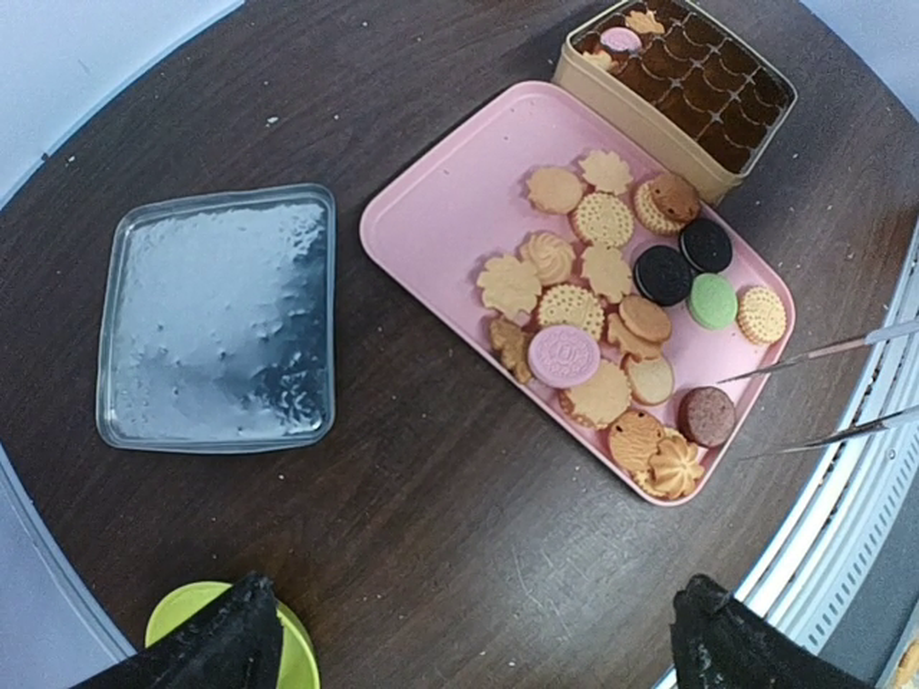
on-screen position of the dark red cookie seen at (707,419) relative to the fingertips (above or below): Above
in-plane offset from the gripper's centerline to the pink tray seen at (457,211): Left: 1.5 centimetres, up: 4.5 centimetres
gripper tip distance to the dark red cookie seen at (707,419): 27.1 centimetres
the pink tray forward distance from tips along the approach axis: 28.9 centimetres
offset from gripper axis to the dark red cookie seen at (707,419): Right: 16.1 centimetres, down: 7.9 centimetres
